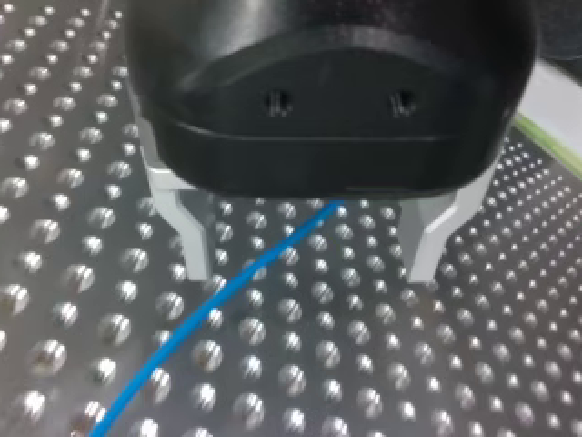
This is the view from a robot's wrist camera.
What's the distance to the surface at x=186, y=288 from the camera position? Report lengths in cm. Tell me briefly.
Looks like 17.9 centimeters.
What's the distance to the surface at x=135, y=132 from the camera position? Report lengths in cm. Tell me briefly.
Looks like 23.0 centimeters.
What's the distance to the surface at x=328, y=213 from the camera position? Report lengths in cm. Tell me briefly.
Looks like 24.9 centimeters.
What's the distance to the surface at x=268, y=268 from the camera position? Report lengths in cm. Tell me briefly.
Looks like 20.5 centimeters.
